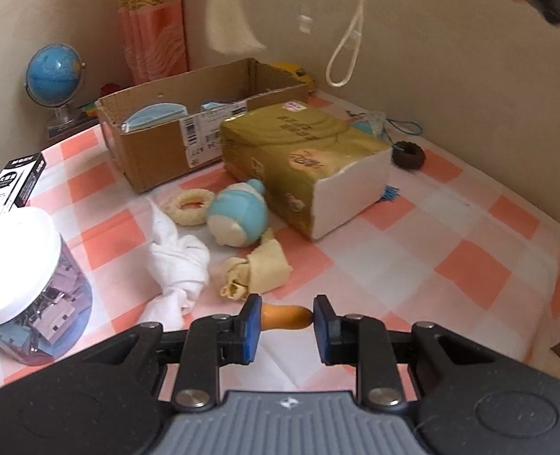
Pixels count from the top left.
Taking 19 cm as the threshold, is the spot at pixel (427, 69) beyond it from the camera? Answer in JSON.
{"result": true}
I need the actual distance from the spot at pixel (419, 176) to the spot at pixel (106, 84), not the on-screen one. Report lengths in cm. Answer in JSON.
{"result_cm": 121.3}
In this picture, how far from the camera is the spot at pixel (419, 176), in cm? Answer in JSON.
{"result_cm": 33.2}
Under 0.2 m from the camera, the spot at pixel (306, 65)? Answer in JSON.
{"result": false}
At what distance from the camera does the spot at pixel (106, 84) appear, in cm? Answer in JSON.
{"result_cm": 105.7}
